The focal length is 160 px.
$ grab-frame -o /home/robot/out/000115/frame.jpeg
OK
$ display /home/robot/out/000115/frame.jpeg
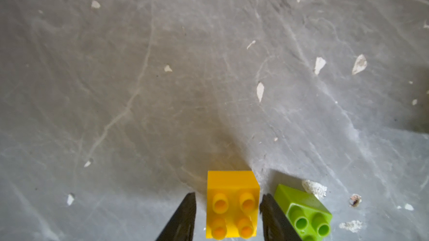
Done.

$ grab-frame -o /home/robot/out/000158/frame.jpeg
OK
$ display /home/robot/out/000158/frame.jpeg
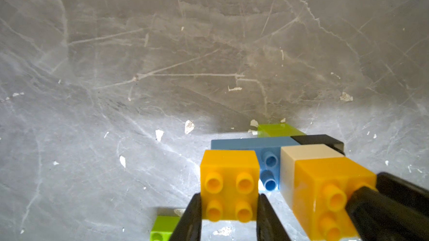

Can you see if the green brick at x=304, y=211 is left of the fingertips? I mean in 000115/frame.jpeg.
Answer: No
